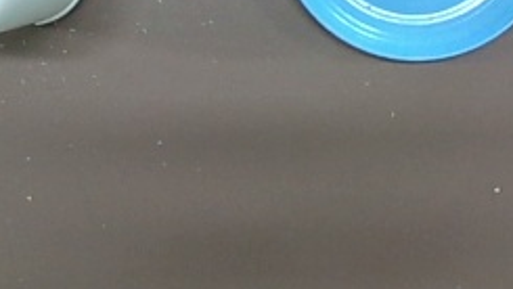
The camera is 58.8 centimeters above the work surface.
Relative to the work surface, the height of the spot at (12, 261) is 0.0 centimeters.
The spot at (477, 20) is 1.6 centimeters above the work surface.
